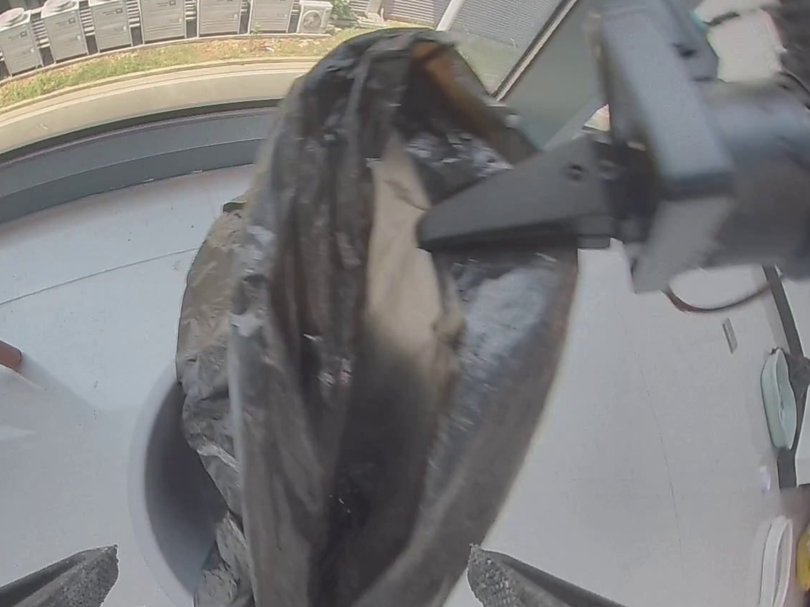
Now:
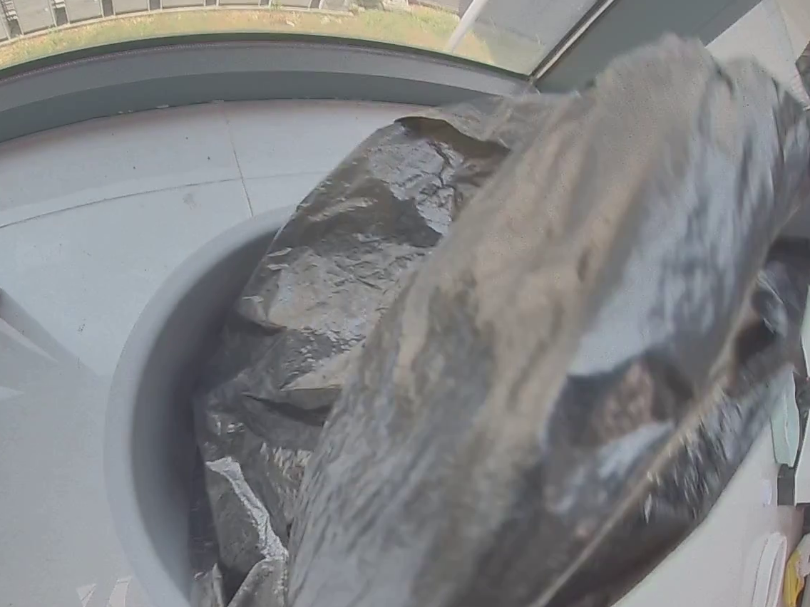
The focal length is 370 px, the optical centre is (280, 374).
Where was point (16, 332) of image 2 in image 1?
[40, 389]
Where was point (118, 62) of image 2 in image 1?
[108, 142]
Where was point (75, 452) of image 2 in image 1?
[97, 489]
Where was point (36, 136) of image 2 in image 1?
[41, 213]
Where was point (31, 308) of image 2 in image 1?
[51, 369]
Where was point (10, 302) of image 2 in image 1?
[32, 363]
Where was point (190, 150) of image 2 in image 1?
[177, 221]
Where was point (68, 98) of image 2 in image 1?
[67, 179]
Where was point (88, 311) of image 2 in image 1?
[100, 370]
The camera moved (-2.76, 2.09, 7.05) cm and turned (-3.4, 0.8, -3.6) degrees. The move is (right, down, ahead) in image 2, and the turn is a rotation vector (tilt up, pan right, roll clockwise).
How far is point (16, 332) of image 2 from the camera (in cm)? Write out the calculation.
Same point in image 1: (40, 389)
Lens distortion: too large to triangulate
Estimated depth ≈ 34.5 cm
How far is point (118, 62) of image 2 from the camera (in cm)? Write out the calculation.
Same point in image 1: (108, 142)
Lens distortion: too large to triangulate
Estimated depth ≈ 37.5 cm
